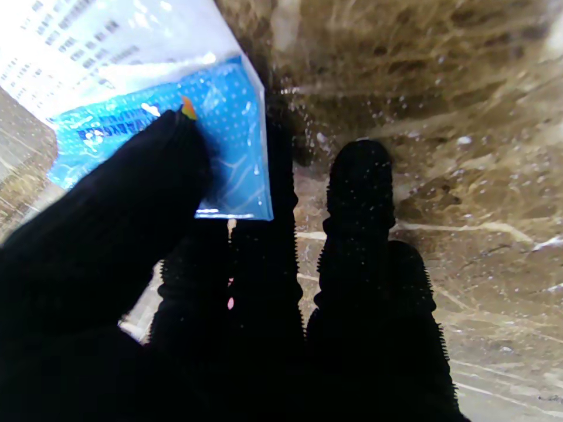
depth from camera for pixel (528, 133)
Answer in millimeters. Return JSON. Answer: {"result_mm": 80}
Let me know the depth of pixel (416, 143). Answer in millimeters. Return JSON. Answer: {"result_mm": 92}
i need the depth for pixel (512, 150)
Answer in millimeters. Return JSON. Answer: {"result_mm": 85}
